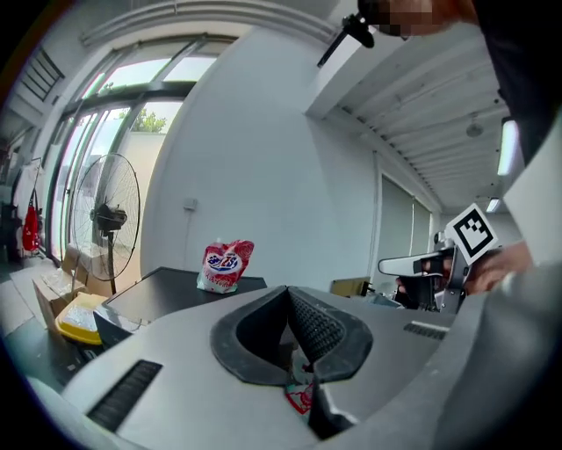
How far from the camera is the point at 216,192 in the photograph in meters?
0.910

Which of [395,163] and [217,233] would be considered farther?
[395,163]

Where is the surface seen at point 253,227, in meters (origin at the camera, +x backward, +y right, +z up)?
(-0.999, -0.234, -0.028)

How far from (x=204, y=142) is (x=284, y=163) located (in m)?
0.691

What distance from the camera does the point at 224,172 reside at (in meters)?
0.925

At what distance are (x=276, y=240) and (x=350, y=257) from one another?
2.842 ft

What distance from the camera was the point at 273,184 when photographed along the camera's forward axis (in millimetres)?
1051

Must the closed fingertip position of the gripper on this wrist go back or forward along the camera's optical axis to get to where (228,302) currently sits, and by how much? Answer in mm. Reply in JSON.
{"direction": "back", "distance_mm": 33}

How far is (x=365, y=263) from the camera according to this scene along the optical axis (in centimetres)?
141.9

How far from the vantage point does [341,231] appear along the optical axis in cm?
128.0

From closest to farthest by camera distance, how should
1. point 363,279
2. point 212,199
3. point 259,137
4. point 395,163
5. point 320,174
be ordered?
point 212,199 < point 259,137 < point 320,174 < point 363,279 < point 395,163

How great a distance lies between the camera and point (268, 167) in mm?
1037

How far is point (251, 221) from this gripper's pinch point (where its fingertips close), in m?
0.923

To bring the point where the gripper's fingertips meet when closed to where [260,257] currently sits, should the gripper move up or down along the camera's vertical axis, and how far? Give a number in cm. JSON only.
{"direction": "down", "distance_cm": 21.8}

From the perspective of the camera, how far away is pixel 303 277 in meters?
1.130

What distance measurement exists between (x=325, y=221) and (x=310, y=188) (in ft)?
1.096

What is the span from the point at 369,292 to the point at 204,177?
2004 millimetres

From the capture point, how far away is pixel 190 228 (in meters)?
0.849

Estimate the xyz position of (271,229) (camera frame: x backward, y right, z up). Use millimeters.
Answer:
(-1045, -95, -50)

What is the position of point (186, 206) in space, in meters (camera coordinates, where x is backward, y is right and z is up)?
(-0.837, -0.710, 0.122)

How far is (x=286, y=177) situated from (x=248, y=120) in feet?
2.048

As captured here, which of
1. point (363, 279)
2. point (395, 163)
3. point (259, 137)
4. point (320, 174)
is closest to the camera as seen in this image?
point (259, 137)

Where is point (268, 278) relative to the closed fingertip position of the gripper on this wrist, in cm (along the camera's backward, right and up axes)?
(-91.9, -13.4, -39.3)

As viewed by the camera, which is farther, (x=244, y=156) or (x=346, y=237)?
(x=346, y=237)

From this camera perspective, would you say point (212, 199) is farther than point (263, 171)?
No

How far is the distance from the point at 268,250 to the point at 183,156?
1010 mm

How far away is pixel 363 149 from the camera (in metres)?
1.461
